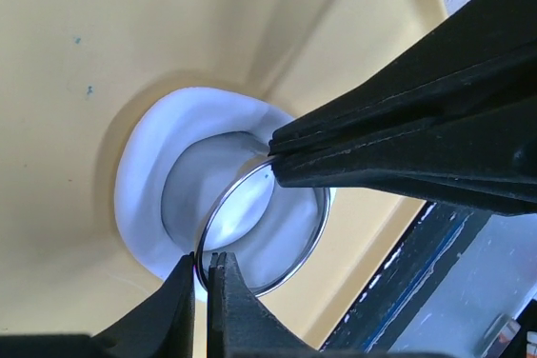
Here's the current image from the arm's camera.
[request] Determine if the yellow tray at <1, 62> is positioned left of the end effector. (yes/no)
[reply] yes
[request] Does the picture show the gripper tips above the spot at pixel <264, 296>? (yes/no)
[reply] yes
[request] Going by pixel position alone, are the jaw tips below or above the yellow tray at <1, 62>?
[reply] below
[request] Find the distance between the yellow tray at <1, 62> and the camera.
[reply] 11 centimetres
